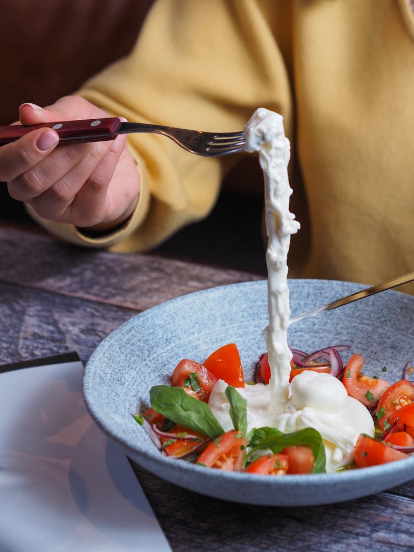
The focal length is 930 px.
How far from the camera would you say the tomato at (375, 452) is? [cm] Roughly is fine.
Roughly 63 centimeters from the viewpoint.
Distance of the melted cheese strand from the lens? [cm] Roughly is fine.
71 centimeters, roughly.
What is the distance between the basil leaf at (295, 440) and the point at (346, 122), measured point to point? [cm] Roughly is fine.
~47 centimeters
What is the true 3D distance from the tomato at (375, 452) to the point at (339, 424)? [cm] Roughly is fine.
Around 4 centimeters.
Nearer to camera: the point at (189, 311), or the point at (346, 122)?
The point at (189, 311) is nearer.
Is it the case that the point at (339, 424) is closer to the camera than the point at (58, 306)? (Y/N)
Y
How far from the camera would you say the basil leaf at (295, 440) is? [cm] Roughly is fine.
63 centimeters.
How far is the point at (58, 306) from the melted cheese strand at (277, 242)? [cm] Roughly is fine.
About 32 centimeters.
